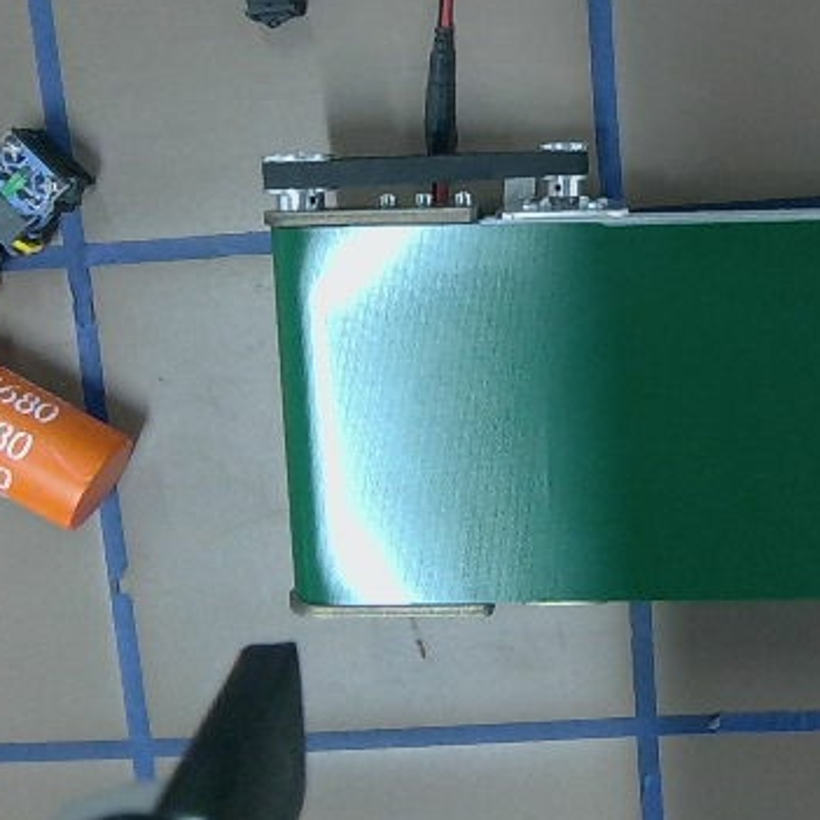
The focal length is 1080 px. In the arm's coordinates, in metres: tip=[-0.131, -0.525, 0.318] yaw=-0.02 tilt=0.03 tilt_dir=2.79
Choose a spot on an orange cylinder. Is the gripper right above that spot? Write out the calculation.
Orange cylinder: at (1, 431)
Going straight down, the gripper lands at: (596, 357)
Offset right in the picture: about -0.250 m
Offset up in the picture: about -0.034 m
Picture right, in the arm's axes = (cos(yaw), sin(yaw)) = (cos(-0.02), sin(-0.02)) = (1.000, -0.020)
Picture up, in the arm's axes = (-sin(yaw), cos(yaw)) = (0.020, 1.000)
Move = offset right * picture right + offset up * picture up = -0.250 * (1.000, -0.020) + (-0.034) * (0.020, 1.000) = (-0.251, -0.029) m
Target = tip + move = (-0.131, -0.525) + (-0.251, -0.029) = (-0.382, -0.554) m
Distance to move = sqrt((-0.251)^2 + (-0.029)^2) = 0.253 m
Lined up (within 0.02 m)? 0.253 >= 0.02, so no
